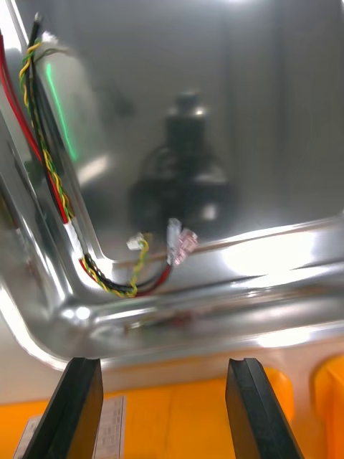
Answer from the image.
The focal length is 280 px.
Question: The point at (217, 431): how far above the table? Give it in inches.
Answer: It's 1.5 in up.

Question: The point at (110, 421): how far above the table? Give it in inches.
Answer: Its height is 1.0 in.

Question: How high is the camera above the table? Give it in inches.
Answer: It's 6.0 in up.

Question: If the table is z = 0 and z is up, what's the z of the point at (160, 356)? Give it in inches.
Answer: Its height is 1.1 in.

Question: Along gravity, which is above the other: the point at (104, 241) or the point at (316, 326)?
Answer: It's the point at (316, 326).

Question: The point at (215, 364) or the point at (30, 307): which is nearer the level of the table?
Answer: It's the point at (215, 364).

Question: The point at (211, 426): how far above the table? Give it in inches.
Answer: It's 1.3 in up.

